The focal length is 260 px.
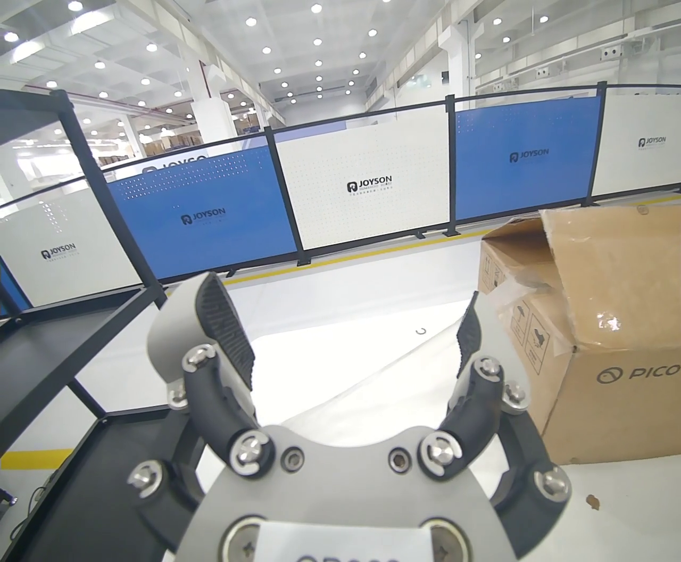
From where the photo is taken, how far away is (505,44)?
4.48 metres

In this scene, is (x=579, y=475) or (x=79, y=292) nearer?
(x=579, y=475)

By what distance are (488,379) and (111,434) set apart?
3.046 feet

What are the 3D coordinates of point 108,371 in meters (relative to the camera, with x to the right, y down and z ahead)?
(-1.443, 0.543, 1.448)

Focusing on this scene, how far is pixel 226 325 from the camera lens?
0.320 feet

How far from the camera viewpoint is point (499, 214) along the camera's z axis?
243.2 cm

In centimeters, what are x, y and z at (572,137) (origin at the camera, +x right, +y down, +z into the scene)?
(200.8, -129.1, 211.5)

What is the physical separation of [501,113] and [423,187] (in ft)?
2.77

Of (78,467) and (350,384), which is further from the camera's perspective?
(78,467)

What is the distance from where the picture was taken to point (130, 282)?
2.33 meters

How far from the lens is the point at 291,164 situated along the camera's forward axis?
2096 mm

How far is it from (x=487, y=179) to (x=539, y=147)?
1.690 feet

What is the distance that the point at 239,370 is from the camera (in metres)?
0.09

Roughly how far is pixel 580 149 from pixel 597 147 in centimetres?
19.6

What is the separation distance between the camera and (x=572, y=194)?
2.36 meters

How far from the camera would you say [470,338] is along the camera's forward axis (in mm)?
107

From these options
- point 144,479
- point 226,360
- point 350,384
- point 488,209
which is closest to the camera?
point 144,479

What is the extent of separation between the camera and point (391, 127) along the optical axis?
2.05 metres

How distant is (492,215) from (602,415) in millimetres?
2629

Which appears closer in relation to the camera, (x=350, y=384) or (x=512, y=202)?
(x=350, y=384)

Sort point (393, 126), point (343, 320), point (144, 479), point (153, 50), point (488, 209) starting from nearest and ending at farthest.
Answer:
1. point (144, 479)
2. point (343, 320)
3. point (393, 126)
4. point (488, 209)
5. point (153, 50)

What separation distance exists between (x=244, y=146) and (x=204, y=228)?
80.1 cm

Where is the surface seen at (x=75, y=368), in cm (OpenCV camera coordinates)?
(-36.8, 11.8, 31.9)
